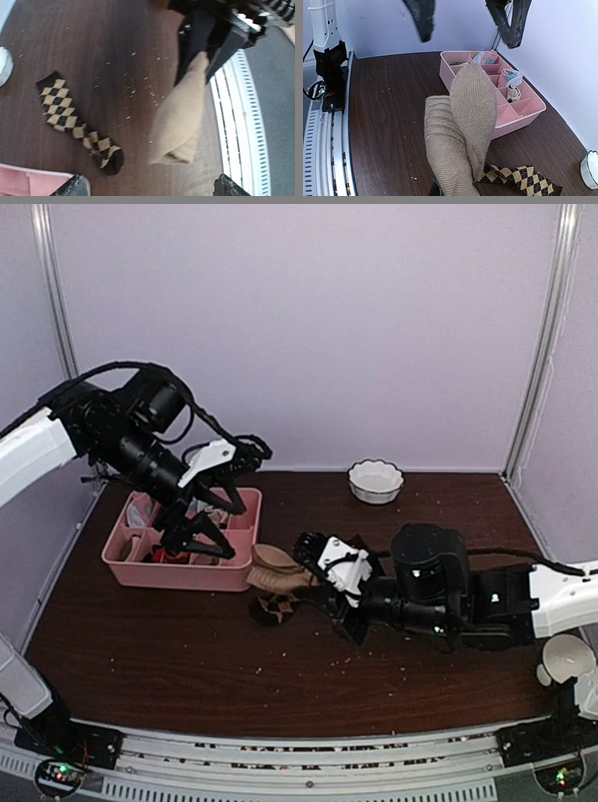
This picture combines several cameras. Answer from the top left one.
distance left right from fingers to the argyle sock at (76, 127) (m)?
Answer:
0.16 metres to the left
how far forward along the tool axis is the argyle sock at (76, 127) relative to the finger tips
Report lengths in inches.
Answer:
9 inches
